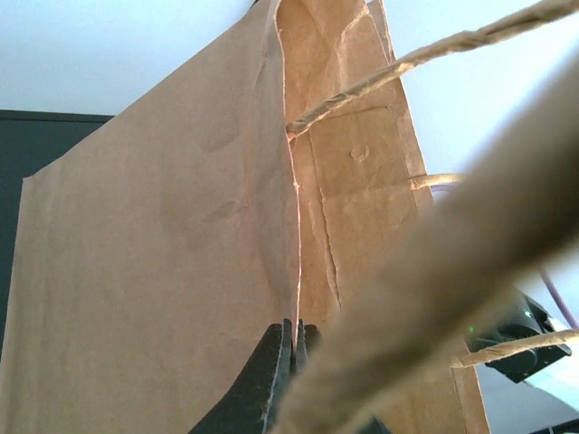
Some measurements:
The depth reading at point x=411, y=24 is 616 mm.
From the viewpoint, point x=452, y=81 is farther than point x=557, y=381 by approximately 285 mm.
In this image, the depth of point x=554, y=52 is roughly 537 mm.
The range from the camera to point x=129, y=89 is 709 mm.
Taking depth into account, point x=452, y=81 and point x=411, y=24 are 125 mm apart.
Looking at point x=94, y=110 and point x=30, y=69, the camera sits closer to point x=30, y=69.
